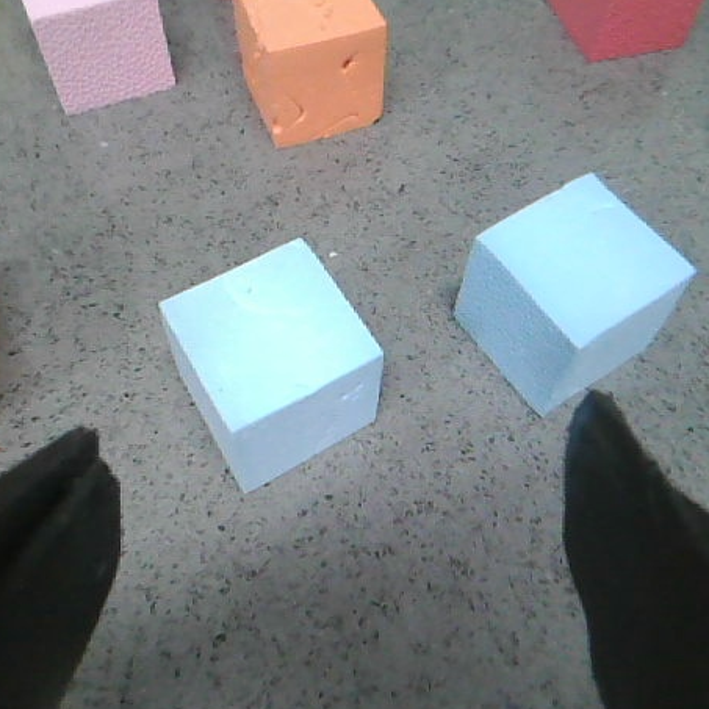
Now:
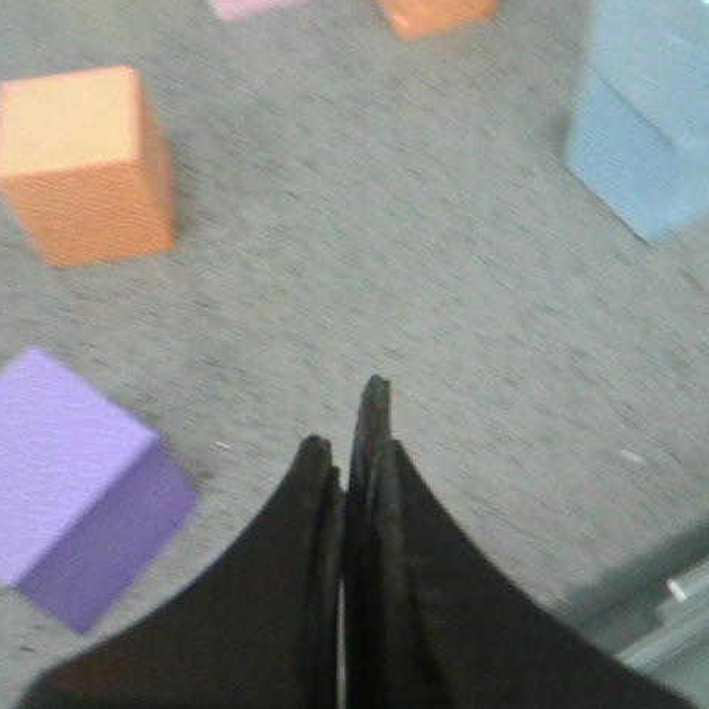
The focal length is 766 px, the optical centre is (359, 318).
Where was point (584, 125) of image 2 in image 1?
[472, 288]
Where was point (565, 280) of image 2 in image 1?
[451, 468]
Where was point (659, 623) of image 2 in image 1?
out of view
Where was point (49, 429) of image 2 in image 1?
out of view
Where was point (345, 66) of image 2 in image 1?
[209, 176]
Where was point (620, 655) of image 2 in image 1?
out of view
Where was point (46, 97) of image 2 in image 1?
out of view
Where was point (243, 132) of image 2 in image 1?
[85, 263]
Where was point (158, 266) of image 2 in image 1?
out of view
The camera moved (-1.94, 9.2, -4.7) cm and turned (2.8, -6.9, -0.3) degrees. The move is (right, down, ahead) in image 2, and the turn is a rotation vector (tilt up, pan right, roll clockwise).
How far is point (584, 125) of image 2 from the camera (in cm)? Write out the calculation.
In image 1: (472, 288)
Lens distortion: small
Without the rotation = (472, 288) rotated by (-2.8, 6.9, 0.3) degrees = (568, 326)
Disparity in y = 326 - 125 = 201 px
Pixels from centre = 326 - 318 = 8 px
Depth = (focal length * move down - pixels from centre * move ahead) / disparity = (766 * 9.2 - 8 * (-4.7)) / 201 = (7047.2 - (-37.6)) / 201 = 7084.8 / 201 = 35.2 cm
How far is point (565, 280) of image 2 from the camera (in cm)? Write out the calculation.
In image 1: (451, 468)
Lens distortion: small
Without the rotation = (451, 468) rotated by (-2.8, 6.9, 0.3) degrees = (547, 512)
Disparity in y = 512 - 280 = 232 px
Pixels from centre = 512 - 318 = 194 px
Depth = (focal length * move down - pixels from centre * move ahead) / disparity = (766 * 9.2 - 194 * (-4.7)) / 232 = (7047.2 - (-911.8)) / 232 = 7959 / 232 = 34.3 cm
